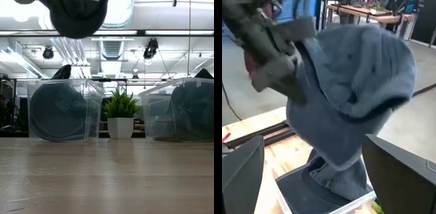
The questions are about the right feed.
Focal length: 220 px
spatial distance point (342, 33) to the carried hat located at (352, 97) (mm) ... 98
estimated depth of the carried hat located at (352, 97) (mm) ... 325
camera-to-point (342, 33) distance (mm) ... 330
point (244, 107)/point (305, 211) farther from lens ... point (244, 107)
